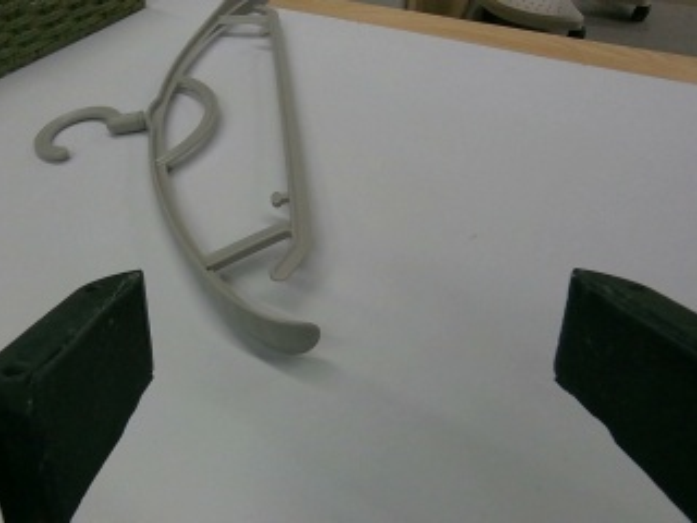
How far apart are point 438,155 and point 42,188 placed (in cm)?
25.6

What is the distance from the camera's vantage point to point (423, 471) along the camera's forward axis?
0.178 m

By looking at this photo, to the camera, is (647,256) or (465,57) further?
(465,57)

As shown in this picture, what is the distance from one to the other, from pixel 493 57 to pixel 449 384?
0.297m

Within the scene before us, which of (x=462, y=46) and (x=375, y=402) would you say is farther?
(x=462, y=46)

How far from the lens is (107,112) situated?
343 mm

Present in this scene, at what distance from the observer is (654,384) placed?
0.257 ft

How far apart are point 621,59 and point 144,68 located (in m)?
0.407

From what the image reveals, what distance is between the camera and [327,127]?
329mm

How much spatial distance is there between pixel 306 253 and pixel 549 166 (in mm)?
167

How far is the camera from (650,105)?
1.116 ft

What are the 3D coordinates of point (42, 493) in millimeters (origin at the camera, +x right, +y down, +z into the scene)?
(-40, 31, 59)

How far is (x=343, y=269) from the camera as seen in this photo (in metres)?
0.244

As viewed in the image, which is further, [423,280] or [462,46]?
[462,46]

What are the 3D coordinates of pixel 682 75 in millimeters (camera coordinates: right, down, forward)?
(266, -149, 399)

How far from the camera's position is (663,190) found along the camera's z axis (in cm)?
28.1

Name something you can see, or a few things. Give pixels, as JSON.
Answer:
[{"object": "loose grey hanger", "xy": [225, 219]}]

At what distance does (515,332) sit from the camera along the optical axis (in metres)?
0.219
